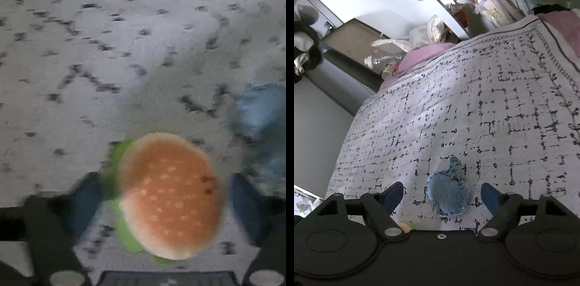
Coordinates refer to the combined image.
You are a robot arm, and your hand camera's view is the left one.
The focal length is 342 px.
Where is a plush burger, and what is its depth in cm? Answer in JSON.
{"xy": [171, 196], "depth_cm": 12.7}
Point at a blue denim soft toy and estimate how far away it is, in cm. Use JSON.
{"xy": [276, 132], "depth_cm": 18.8}
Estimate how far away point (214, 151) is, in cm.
18.9
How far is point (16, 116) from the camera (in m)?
0.160
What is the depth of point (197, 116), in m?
0.194
